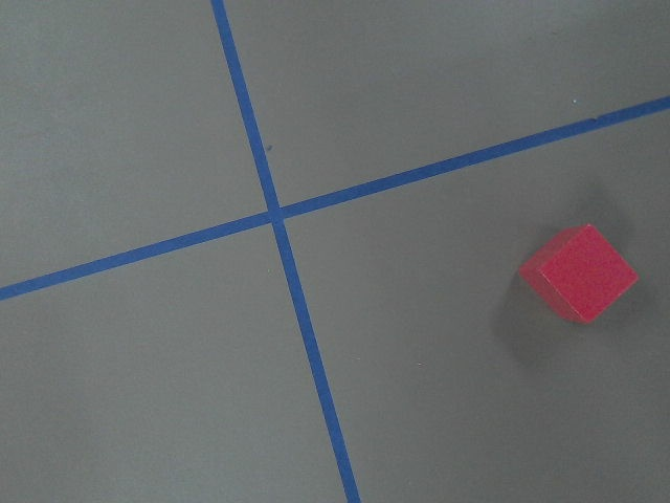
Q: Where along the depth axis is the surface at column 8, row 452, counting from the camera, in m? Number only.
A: 0.41
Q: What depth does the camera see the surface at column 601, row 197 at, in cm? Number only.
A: 39
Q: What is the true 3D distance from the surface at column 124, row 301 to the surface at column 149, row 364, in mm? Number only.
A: 56
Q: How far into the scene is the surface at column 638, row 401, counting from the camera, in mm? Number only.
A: 380
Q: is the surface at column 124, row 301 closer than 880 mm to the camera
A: yes
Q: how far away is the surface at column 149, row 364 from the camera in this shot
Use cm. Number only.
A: 40
